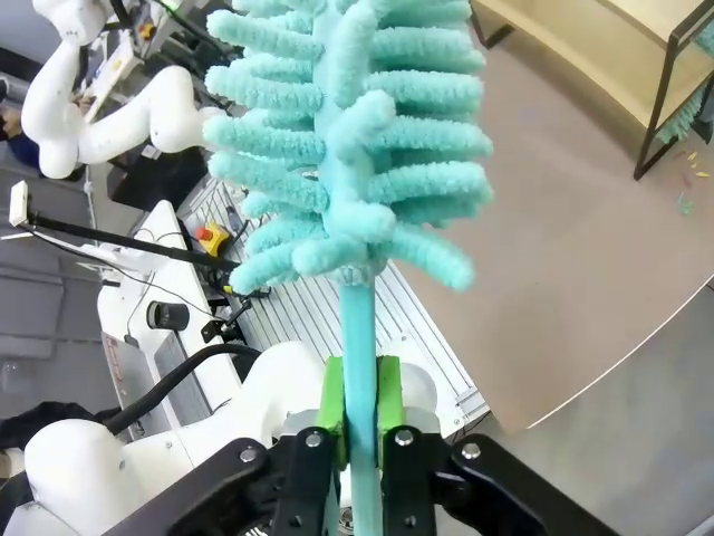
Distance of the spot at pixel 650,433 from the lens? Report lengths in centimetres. Around 108.9 cm.
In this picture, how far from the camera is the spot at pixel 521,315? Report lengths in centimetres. The camera is 62.1 cm from the spot at pixel 521,315.
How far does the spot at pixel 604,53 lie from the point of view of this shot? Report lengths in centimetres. 44.2 cm, roughly.
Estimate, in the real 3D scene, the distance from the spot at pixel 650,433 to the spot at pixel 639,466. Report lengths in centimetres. Just about 12.6 cm.
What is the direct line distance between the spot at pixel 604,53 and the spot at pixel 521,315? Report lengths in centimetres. Around 43.4 cm.
